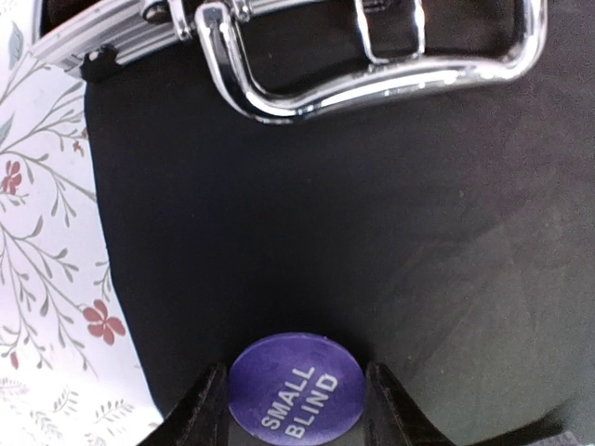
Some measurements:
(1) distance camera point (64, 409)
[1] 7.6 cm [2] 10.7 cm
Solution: 2
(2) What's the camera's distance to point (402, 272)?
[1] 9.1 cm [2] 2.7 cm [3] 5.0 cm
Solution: 1
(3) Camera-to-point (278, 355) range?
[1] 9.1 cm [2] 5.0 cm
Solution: 1
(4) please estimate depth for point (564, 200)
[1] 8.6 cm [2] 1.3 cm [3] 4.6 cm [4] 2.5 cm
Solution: 1
